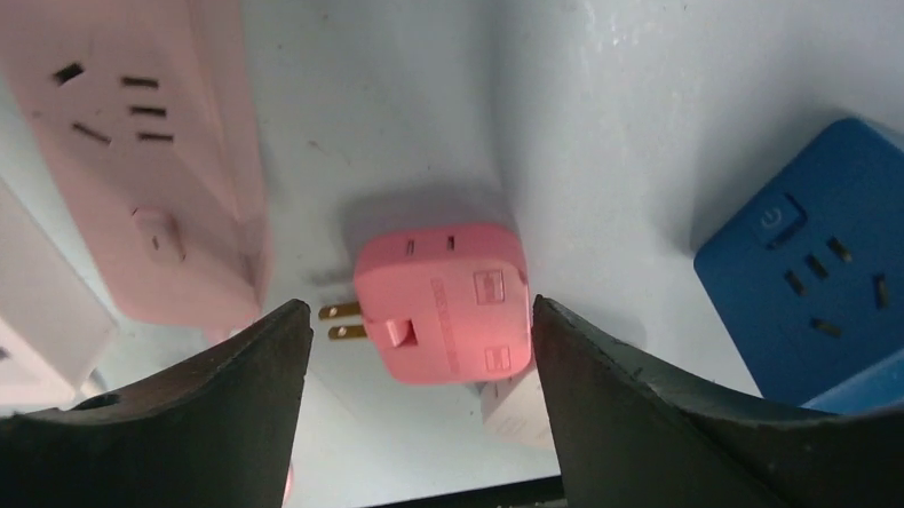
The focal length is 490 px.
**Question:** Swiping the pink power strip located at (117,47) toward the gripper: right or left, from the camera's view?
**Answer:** right

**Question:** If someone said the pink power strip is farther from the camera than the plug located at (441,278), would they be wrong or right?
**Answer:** wrong

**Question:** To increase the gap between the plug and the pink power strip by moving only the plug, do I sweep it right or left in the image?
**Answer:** right

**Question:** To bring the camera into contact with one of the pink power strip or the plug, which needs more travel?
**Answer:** the plug

